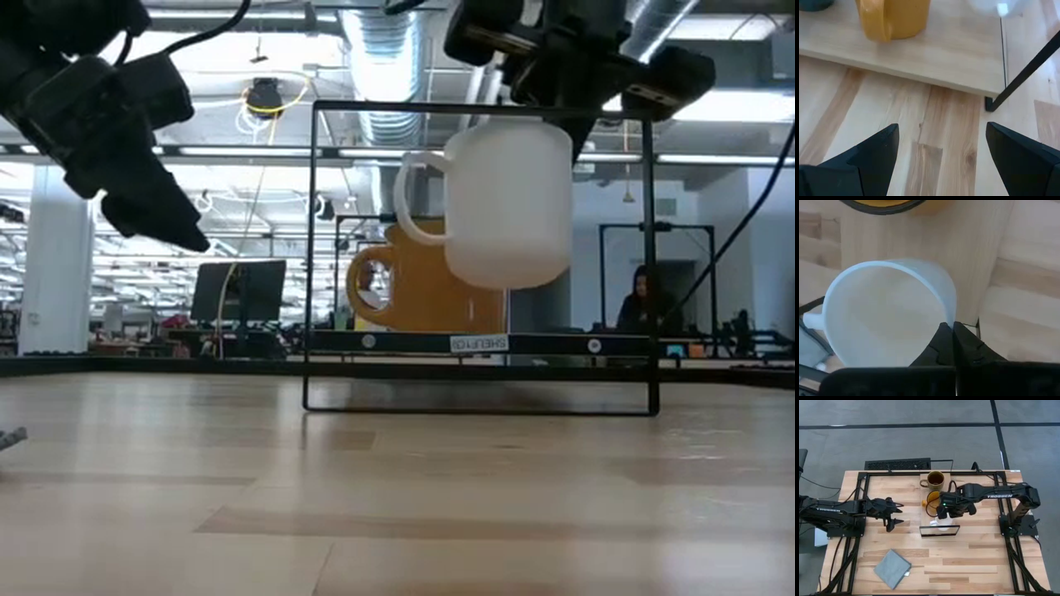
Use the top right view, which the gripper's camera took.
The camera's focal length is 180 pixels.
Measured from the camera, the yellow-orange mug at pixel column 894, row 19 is 207 mm away.
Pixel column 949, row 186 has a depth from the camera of 197 mm.
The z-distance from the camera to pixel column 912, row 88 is 259 mm.
